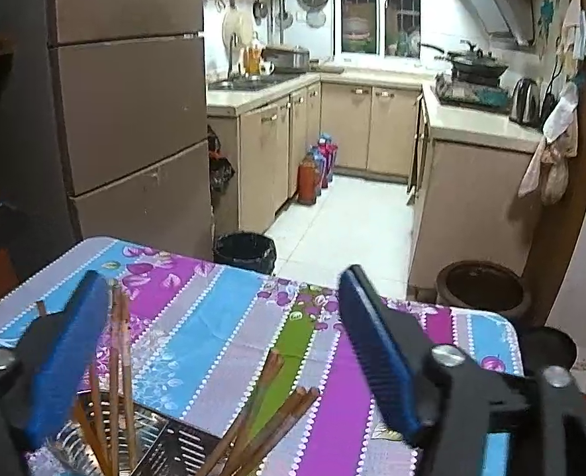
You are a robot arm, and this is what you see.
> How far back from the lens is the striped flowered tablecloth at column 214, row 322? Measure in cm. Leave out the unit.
55.2
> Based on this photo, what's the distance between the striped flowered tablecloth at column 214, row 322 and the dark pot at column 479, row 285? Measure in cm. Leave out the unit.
129.1
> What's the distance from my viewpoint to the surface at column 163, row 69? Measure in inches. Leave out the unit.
38.3
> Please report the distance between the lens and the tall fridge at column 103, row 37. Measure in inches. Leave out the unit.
29.8
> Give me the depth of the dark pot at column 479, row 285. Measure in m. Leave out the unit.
1.511
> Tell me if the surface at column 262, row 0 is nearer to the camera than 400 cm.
yes
